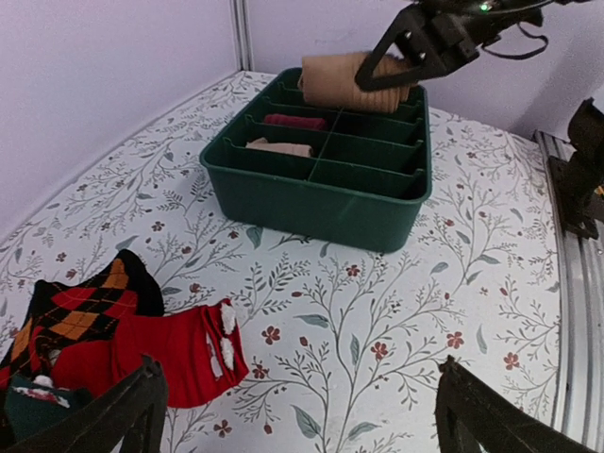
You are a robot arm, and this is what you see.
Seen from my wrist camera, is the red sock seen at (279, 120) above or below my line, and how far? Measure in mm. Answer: up 32mm
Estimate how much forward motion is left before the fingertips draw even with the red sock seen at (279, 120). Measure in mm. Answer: 366mm
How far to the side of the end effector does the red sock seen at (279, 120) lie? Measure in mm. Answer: left 27mm
